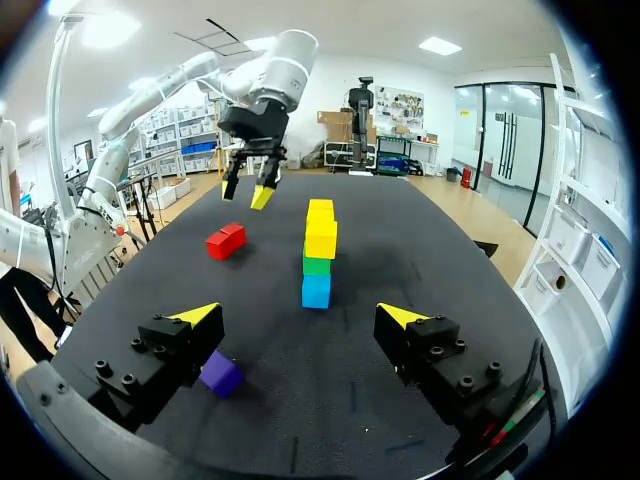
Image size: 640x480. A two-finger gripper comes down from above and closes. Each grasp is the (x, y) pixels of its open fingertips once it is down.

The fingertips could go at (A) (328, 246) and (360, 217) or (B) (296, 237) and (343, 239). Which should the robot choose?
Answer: B

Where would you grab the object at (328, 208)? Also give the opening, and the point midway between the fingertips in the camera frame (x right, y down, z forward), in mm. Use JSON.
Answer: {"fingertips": [[298, 236], [341, 237]], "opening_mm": 50, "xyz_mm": [17, 6, 250]}

